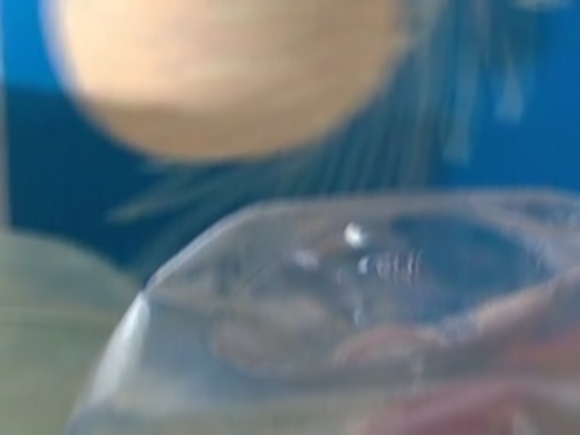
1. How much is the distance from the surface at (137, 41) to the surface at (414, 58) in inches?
The distance is about 5.8 inches.
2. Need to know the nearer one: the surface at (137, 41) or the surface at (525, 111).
The surface at (137, 41), it seems.
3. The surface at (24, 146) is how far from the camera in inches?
It's about 17.7 inches away.
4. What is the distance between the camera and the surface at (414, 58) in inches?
18.3 inches or so.
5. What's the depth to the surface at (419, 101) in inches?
Maybe 18.9 inches.
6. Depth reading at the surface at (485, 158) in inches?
20.1 inches, roughly.
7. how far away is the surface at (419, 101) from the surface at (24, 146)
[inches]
Best guess: 8.3 inches.
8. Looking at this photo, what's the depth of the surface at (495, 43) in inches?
The surface at (495, 43) sits about 18.4 inches away.
